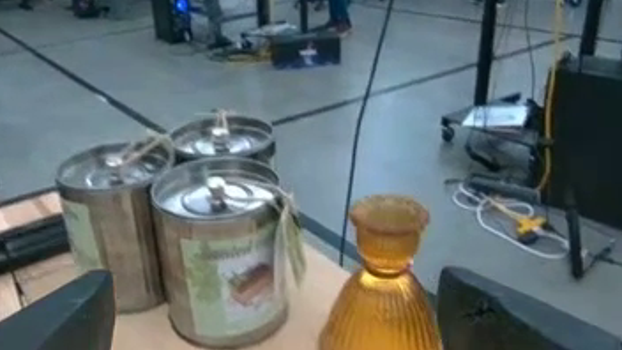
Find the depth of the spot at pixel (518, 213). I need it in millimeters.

2447

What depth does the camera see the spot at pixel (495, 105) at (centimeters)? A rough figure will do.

316

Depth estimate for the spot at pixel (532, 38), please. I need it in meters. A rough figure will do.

4.31

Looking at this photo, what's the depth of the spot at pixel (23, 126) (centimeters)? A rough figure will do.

362

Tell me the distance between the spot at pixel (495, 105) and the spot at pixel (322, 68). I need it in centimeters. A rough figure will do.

171

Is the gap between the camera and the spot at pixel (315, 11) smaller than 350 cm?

No.

